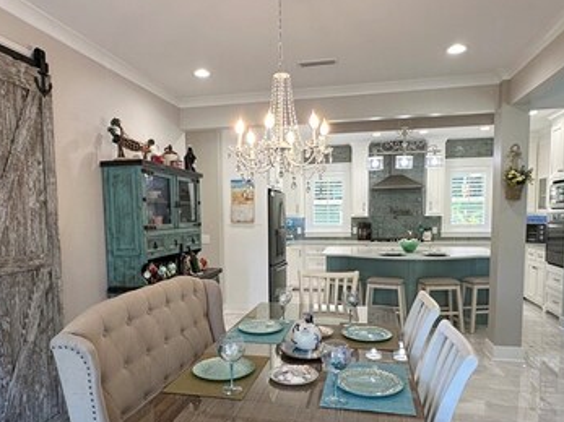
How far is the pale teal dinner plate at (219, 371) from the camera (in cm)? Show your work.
Edge pixels: (191, 368), (254, 370)
True size ≈ 27.5 cm
Size in the image = √((254 − 191)² + (370 − 368)²) = 63 px
Focal length ≈ 430 px
Distance = focal length × true size ÷ size in the image = 430 × 27.5 ÷ 63 = 187.7 cm
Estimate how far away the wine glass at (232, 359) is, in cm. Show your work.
Edge pixels: (231, 336), (228, 394)
True size ≈ 24.5 cm
Size in the image = √((231 − 228)² + (394 − 336)²) = 58 px
Distance = focal length × true size ÷ size in the image = 430 × 24.5 ÷ 58 = 181.6 cm
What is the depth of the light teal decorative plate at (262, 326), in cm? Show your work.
Edge pixels: (236, 327), (283, 327)
True size ≈ 27.9 cm
Size in the image = 283 − 236 = 47 px
Distance = focal length × true size ÷ size in the image = 430 × 27.9 ÷ 47 = 255.3 cm
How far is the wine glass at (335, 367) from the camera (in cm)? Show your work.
Edge pixels: (347, 347), (331, 398)
True size ≈ 23.5 cm
Size in the image = √((347 − 331)² + (398 − 347)²) = 53 px
Distance = focal length × true size ÷ size in the image = 430 × 23.5 ÷ 53 = 190.7 cm
